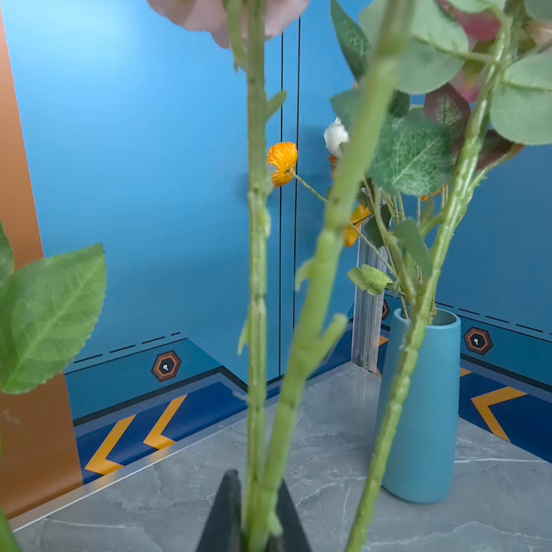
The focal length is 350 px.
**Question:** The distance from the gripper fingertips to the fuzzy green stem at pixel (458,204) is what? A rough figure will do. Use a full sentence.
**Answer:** The distance from the fingertips to the fuzzy green stem at pixel (458,204) is 12 centimetres.

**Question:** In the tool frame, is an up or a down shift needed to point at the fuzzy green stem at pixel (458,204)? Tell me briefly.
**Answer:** Move up.

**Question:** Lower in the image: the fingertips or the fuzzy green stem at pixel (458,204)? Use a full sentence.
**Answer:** The fingertips are lower in the image.

